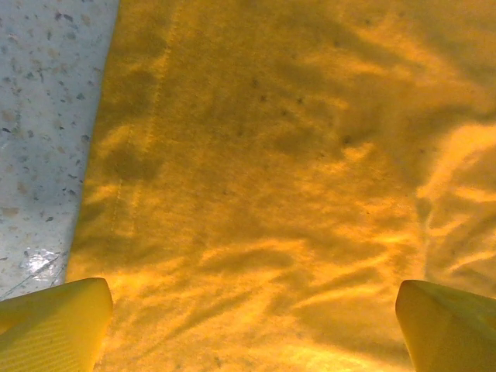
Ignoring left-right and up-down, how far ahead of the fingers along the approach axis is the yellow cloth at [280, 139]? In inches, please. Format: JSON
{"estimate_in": 2.3}
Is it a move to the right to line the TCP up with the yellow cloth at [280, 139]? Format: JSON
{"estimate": true}
